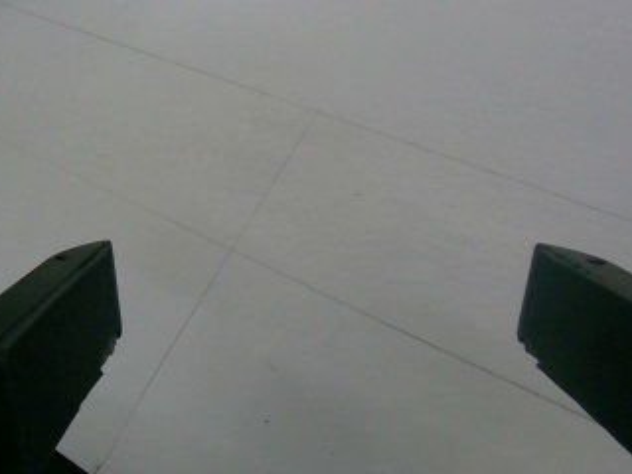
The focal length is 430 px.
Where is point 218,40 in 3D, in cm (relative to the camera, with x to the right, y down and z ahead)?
(-6.1, -12.3, 26.3)

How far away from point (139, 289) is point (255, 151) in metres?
0.093

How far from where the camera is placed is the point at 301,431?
170 millimetres

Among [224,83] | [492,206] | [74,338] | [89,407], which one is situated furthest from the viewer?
[224,83]

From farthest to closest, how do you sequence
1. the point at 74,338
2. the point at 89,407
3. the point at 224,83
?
1. the point at 224,83
2. the point at 89,407
3. the point at 74,338

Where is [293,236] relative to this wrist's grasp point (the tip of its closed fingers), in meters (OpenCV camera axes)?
(-0.010, -0.007, 0.093)

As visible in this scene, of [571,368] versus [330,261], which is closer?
[571,368]

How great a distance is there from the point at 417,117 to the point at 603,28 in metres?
0.127

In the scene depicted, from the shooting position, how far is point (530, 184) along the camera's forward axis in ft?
0.714

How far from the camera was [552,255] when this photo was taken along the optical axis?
0.291 feet

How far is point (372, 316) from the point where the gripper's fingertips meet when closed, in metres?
0.086

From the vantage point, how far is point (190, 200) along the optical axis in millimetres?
215

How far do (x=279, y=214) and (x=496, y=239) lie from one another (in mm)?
102

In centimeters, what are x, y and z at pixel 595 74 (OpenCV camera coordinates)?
(15.1, -8.9, 24.7)

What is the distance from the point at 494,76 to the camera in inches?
9.74

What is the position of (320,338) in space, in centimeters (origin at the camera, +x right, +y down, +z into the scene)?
(0.2, 4.4, 18.5)

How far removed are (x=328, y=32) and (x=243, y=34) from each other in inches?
2.08

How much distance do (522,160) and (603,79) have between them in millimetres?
73

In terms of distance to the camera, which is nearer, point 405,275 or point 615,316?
point 615,316

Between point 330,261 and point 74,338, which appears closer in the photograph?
point 74,338

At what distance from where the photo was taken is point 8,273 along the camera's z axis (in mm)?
198

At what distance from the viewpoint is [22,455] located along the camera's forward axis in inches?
2.31

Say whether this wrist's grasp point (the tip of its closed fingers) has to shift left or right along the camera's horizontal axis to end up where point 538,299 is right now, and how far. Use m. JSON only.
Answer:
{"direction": "right", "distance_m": 0.047}

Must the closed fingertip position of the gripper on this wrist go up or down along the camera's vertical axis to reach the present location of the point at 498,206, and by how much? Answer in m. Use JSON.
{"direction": "up", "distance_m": 0.021}

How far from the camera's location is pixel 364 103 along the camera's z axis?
0.787 ft

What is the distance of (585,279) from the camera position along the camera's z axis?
8.1cm

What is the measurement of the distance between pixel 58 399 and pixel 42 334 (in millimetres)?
13
